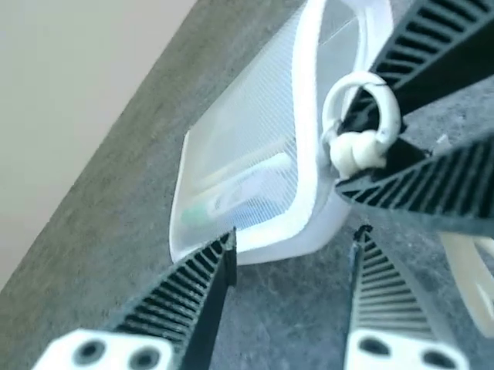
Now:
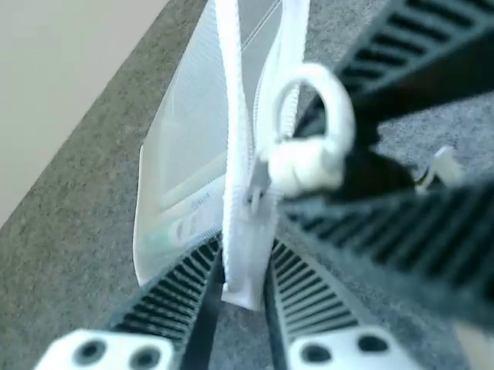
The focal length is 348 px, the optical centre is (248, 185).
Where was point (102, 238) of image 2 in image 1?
[140, 222]
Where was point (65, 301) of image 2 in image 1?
[108, 280]
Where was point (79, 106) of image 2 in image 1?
[115, 106]
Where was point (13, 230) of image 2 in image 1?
[59, 222]
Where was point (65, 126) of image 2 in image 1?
[103, 124]
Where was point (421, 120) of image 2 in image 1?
hidden
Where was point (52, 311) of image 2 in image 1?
[96, 291]
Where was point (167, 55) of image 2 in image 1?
[195, 53]
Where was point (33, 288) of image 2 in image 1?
[78, 272]
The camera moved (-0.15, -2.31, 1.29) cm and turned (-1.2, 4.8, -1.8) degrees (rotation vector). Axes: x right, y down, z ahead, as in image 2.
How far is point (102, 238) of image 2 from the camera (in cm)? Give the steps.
Match in image 1: (140, 222)
Lens distortion: small
Corrected for the turn = (140, 222) rotated by (1.2, -4.8, 1.8) degrees = (106, 212)
Disparity in y = 212 - 238 = -26 px
Pixels from centre = 212 - 185 = 27 px
Depth = (focal length × move down - pixels from centre × move ahead) / disparity = (348 × (-2.31) - 27 × 1.29) / (-26) = (-803.88 - 34.83) / (-26) = -838.71 / (-26) = 32.3 cm
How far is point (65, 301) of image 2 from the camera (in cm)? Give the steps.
Match in image 1: (108, 280)
Lens distortion: small
Corrected for the turn = (108, 280) rotated by (1.2, -4.8, 1.8) degrees = (71, 271)
Disparity in y = 271 - 301 = -30 px
Pixels from centre = 271 - 185 = 86 px
Depth = (focal length × move down - pixels from centre × move ahead) / disparity = (348 × (-2.31) - 86 × 1.29) / (-30) = (-803.88 - 110.94) / (-30) = -914.82 / (-30) = 30.5 cm
